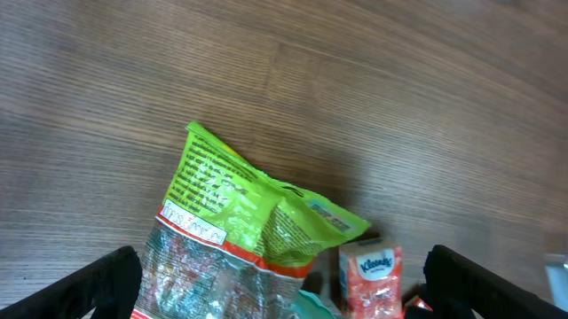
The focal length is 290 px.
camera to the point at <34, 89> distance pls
around 17.8 centimetres

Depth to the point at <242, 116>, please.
around 22.1 centimetres

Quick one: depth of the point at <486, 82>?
around 29.3 centimetres

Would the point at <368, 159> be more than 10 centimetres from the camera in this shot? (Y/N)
Y

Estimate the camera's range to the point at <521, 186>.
around 33.4 centimetres

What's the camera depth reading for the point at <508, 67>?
around 29.9 centimetres

